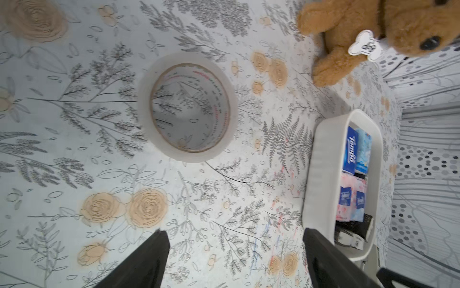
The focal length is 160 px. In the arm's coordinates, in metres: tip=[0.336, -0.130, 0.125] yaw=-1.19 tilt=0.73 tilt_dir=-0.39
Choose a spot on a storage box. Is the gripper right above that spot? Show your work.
Storage box: pixel (321, 154)
Spot straight below the gripper: (181, 193)
Error right in the picture ≈ 0.243 m
Error up in the picture ≈ 0.039 m
Picture right, in the arm's axes = (cos(yaw), sin(yaw)) = (cos(-1.19), sin(-1.19)) = (0.372, -0.928)
Picture up, in the arm's axes = (-sin(yaw), cos(yaw)) = (0.928, 0.372)
Move = error right × picture right + error up × picture up = 0.243 × (0.372, -0.928) + 0.039 × (0.928, 0.372) = (0.127, -0.211) m
Target = tip + move = (0.336, -0.130) + (0.127, -0.211) = (0.463, -0.341) m
Length of the move = √(0.127² + (-0.211)²) = 0.246 m
Lined up (within 0.02 m)? 0.246 ≥ 0.02, so no
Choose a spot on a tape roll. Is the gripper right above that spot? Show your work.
Tape roll: pixel (186, 107)
Spot straight below the gripper: (181, 193)
Error right in the picture ≈ 0.005 m
Error up in the picture ≈ 0.095 m
Picture right, in the arm's axes = (cos(yaw), sin(yaw)) = (cos(-1.19), sin(-1.19)) = (0.372, -0.928)
Picture up, in the arm's axes = (-sin(yaw), cos(yaw)) = (0.928, 0.372)
Move = error right × picture right + error up × picture up = 0.005 × (0.372, -0.928) + 0.095 × (0.928, 0.372) = (0.090, 0.031) m
Target = tip + move = (0.336, -0.130) + (0.090, 0.031) = (0.426, -0.099) m
Length of the move = √(0.090² + 0.031²) = 0.095 m
Lined up (within 0.02 m)? 0.095 ≥ 0.02, so no
